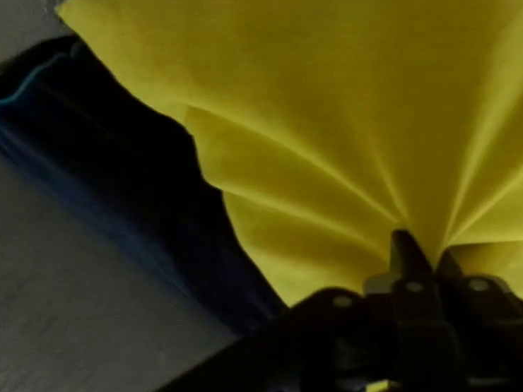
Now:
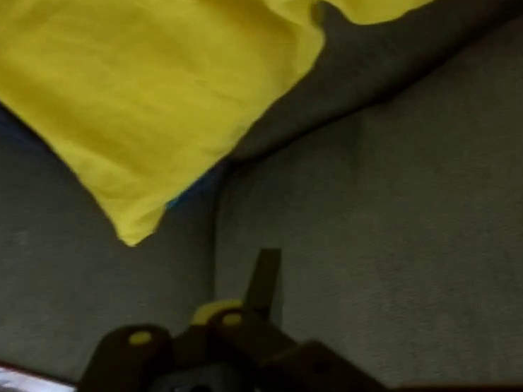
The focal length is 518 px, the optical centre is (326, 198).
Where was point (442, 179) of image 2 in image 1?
hidden
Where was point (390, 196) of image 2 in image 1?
hidden
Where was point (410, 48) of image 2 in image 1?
hidden
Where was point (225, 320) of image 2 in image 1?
on the gripper
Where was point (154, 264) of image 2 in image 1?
out of view
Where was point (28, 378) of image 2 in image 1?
out of view
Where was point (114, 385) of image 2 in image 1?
on the gripper
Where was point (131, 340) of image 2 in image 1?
on the gripper
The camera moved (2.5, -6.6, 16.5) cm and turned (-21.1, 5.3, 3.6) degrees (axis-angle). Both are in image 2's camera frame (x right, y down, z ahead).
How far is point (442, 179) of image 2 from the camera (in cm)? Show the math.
Same point in image 1: hidden, so can't triangulate
Estimated depth ~ 44.9 cm
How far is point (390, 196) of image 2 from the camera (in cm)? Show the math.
Same point in image 1: hidden, so can't triangulate
Estimated depth ~ 47.7 cm
